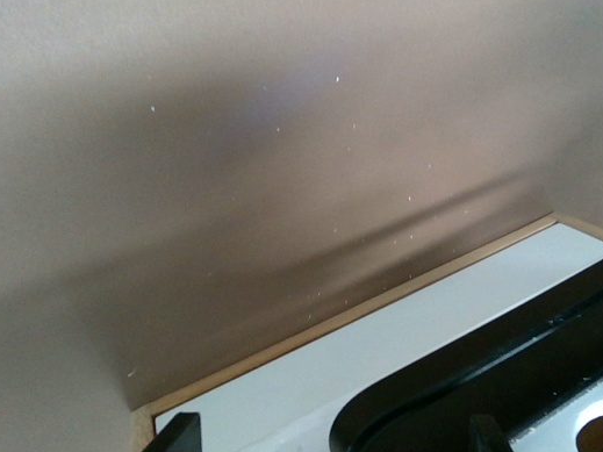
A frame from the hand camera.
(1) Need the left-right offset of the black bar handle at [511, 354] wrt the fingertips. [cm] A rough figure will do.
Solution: Right by 6 centimeters
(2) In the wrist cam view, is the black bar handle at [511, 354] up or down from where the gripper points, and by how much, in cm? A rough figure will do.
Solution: Up by 3 centimeters
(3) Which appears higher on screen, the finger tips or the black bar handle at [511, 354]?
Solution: The black bar handle at [511, 354]
